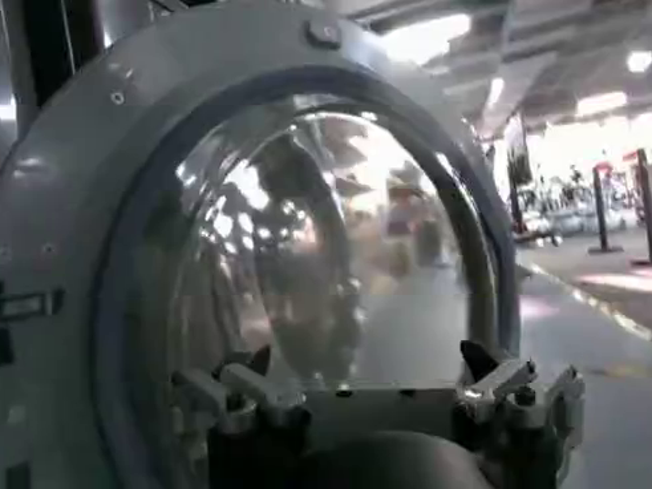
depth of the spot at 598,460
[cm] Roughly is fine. 101 cm
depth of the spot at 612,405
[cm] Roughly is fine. 126 cm
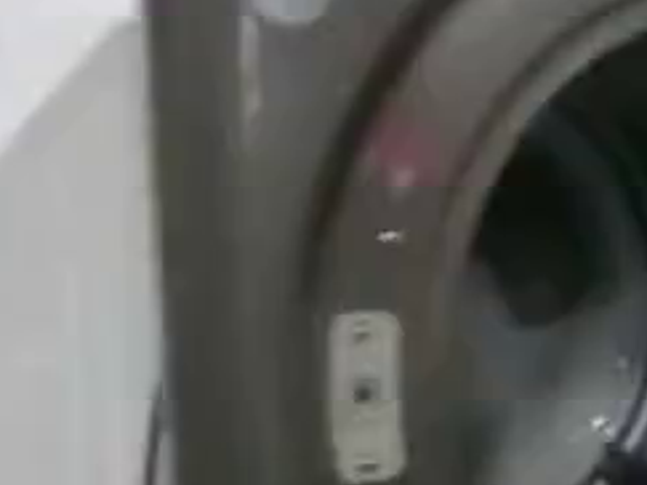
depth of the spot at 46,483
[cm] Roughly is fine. 111 cm
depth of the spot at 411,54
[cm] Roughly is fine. 42 cm
